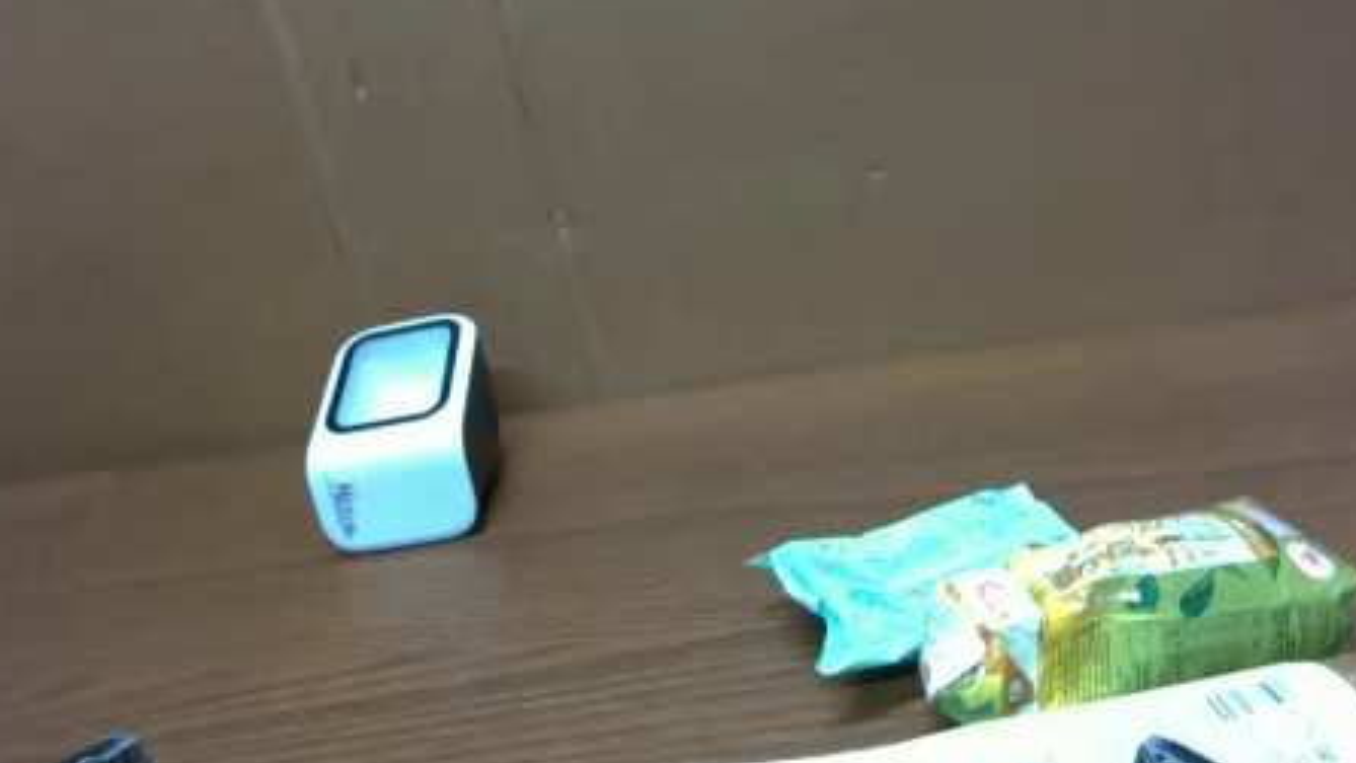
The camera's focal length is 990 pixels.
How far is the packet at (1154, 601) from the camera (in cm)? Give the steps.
True span ≈ 13.5 cm
Endpoints: (925, 645), (1349, 565)
Apparent span = sqrt((1349 - 925)^2 + (645 - 565)^2) = 431 px
Depth = focal length * true span / apparent span = 990 * 13.5 / 431 = 31.0 cm
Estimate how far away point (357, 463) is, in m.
0.527
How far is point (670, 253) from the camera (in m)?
0.615
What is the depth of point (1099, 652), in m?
0.304
